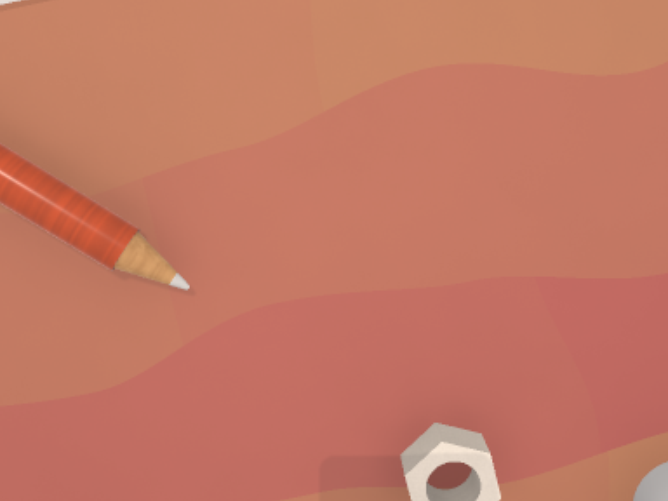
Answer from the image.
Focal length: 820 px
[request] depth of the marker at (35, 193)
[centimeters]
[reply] 21.8 cm.
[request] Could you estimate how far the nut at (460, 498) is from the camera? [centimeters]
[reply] 24.7 cm.
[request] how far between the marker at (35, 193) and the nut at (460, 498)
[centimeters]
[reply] 15.0 cm.
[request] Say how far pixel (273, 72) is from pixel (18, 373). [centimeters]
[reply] 11.5 cm.
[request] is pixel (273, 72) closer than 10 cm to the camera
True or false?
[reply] False.
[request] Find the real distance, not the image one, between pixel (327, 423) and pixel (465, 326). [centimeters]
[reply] 5.1 cm.
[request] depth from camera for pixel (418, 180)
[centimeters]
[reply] 23.3 cm.
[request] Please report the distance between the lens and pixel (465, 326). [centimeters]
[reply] 24.2 cm.
